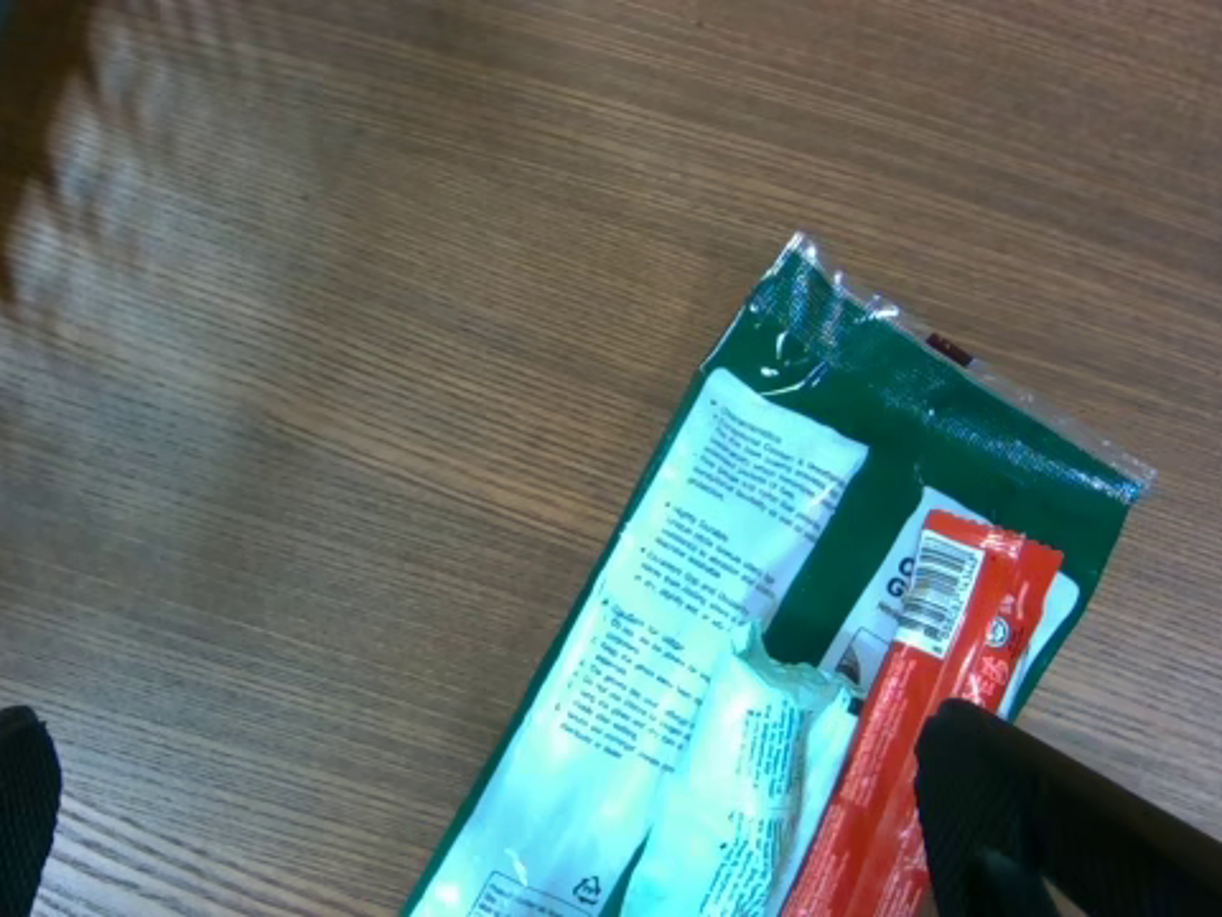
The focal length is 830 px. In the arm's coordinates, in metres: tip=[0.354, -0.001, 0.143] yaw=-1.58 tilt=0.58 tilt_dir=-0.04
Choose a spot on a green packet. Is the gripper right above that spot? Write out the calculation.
Green packet: at (846, 429)
Going straight down, the gripper lands at: (478, 638)
Offset right in the image ≈ 0.109 m
Offset up in the image ≈ 0.063 m
Image right, in the arm's axes = (cos(yaw), sin(yaw)) = (cos(-1.58), sin(-1.58)) = (-0.009, -1.000)
Image up, in the arm's axes = (-sin(yaw), cos(yaw)) = (1.000, -0.009)
Move = offset right · image right + offset up · image up = 0.109 · (-0.009, -1.000) + 0.063 · (1.000, -0.009) = (0.062, -0.110) m
Goal = tip + move = (0.354, -0.001) + (0.062, -0.110) = (0.416, -0.111) m
Distance to move = √(0.062² + (-0.110)²) = 0.126 m
Lined up (within 0.02 m)? 0.126 ≥ 0.02, so no
